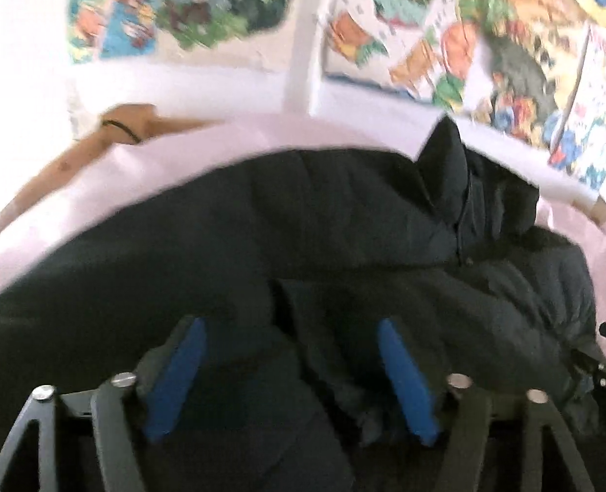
Where along the depth axis is the spot at pixel (x=497, y=333), counting from the camera? -> about 0.237 m
How far away does the spot at pixel (x=119, y=233) sit from the point where this was shot? -> about 0.162 m
Point to the black puffer jacket, then give the depth in m. -> (x=337, y=253), 0.242 m
